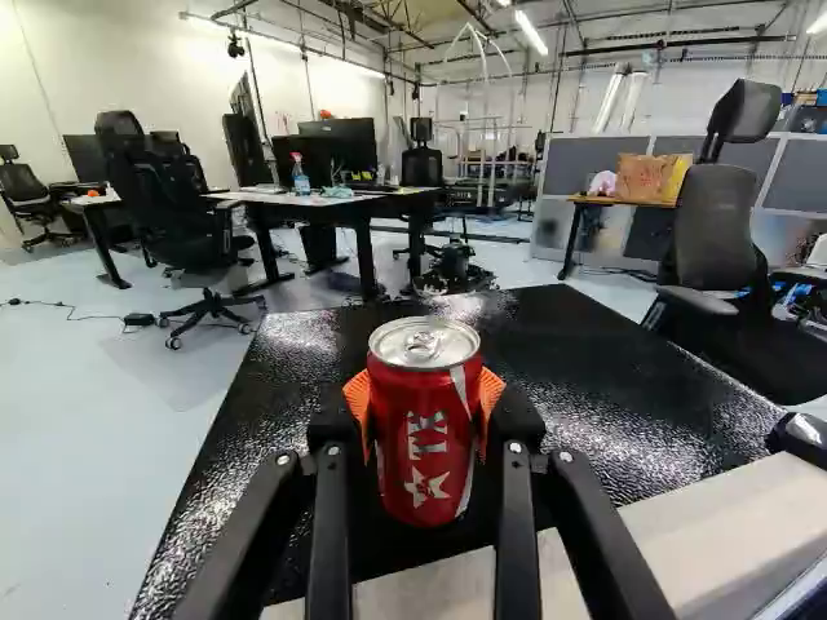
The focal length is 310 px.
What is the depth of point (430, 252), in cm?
318.9
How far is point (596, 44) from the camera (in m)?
5.67
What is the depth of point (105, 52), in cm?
393.1
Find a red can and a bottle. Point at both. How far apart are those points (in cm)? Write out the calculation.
Red can: at (418, 444), depth ≈ 14.9 cm
Bottle: at (300, 180), depth ≈ 187.0 cm
Offset across the image ≈ 119.8 cm
Depth offset = 187.0 - 14.9 = 172.1 cm
Total distance = √(offset across the image² + depth offset²) = √(119.8² + 172.1²) = 209.7 cm
